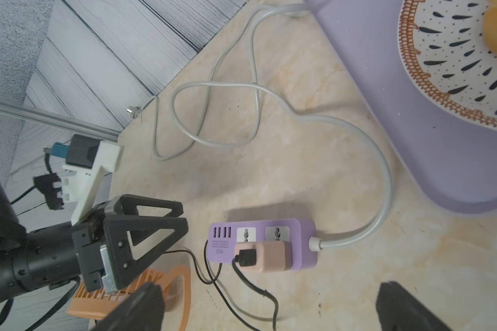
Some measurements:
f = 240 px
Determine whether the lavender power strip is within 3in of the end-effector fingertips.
no
